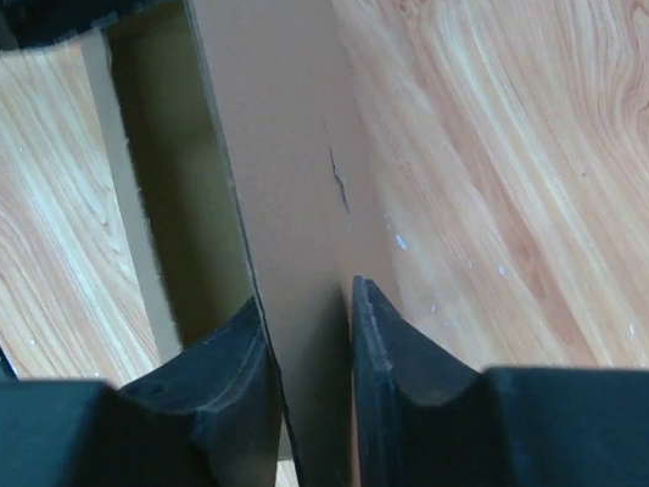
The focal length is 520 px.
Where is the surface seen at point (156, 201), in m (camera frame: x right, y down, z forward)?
(-0.087, -0.022, 0.269)

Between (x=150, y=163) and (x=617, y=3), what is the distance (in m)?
0.25

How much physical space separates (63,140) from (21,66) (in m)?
0.04

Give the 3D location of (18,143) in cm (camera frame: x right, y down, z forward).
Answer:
(-15.9, -5.2, 26.6)

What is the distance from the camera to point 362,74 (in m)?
0.26

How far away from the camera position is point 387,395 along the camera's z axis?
0.07m

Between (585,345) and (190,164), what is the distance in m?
0.23

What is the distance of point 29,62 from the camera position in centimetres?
26.4

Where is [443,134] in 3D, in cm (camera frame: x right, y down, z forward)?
(6.1, -5.6, 26.7)

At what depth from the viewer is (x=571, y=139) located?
268 mm

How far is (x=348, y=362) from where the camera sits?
137 millimetres

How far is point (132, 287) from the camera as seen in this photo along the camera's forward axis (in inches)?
10.67

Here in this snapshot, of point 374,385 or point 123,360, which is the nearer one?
point 374,385

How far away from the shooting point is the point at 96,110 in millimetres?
266

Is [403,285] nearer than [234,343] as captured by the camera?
No

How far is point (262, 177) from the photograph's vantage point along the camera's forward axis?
4.43 inches

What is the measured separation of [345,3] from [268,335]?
217mm

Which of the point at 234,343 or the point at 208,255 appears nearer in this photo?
the point at 234,343

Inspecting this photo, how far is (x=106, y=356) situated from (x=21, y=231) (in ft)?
0.26

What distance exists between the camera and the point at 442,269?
0.27 meters

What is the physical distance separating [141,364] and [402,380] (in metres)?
0.23
